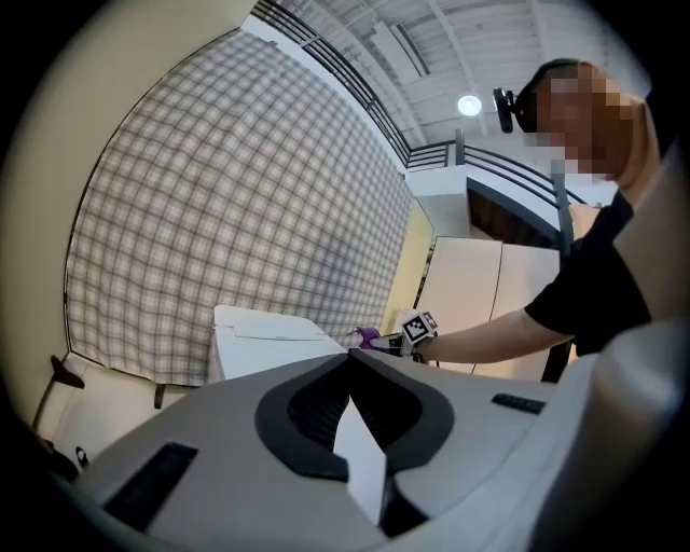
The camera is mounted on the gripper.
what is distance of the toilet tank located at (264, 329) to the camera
about 0.457 m

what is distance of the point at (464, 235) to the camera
about 2.890 m

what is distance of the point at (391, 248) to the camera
about 1.389 m

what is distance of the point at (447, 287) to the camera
about 1.912 m

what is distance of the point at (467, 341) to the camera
about 0.331 m

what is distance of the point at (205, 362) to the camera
about 0.524 m

